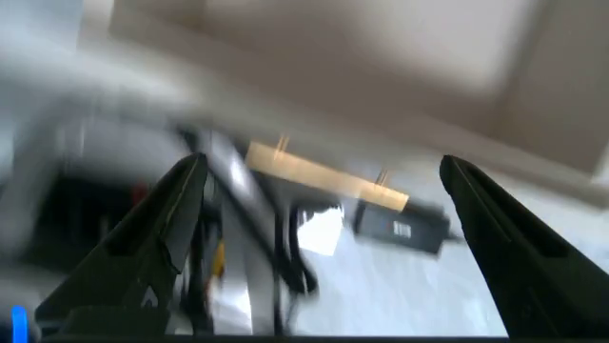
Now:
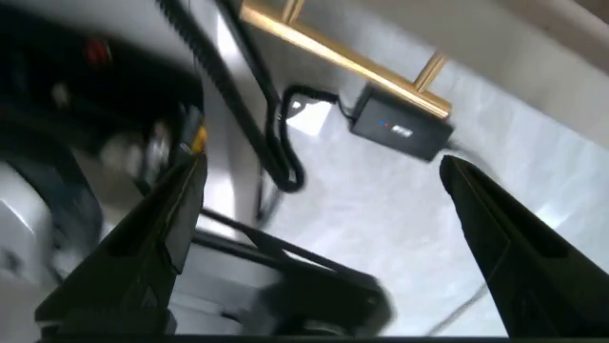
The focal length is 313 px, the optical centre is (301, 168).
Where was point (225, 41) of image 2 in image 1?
[238, 176]
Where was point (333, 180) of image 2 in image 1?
[347, 286]
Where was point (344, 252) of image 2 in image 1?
out of view
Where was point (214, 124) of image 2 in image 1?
[232, 244]
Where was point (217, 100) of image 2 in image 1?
[233, 219]
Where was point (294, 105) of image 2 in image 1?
[302, 214]
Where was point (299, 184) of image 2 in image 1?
[311, 286]
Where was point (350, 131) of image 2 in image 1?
[355, 234]
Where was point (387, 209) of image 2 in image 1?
[408, 310]
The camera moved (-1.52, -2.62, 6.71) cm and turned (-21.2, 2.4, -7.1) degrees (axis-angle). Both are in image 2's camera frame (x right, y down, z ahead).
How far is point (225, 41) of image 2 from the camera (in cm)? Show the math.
Match in image 1: (238, 176)
Lens distortion: small
Corrected for the turn = (238, 176) rotated by (21.2, -2.4, 7.1) degrees = (226, 46)
Parallax in y = 46 - 41 = 5 px, too small to triangulate
Depth: about 37.1 cm
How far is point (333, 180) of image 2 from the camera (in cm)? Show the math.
Match in image 1: (347, 286)
Lens distortion: small
Corrected for the turn = (347, 286) rotated by (21.2, -2.4, 7.1) degrees = (324, 169)
Parallax in y = 169 - 180 = -11 px
Pixels from centre = 169 - 168 = 1 px
Depth = (focal length * move down - pixels from centre * move ahead) / parallax = (313 * (-2.62) - 1 * 6.71) / (-11) = (-820.06 - 6.71) / (-11) = -826.77 / (-11) = 75.2 cm
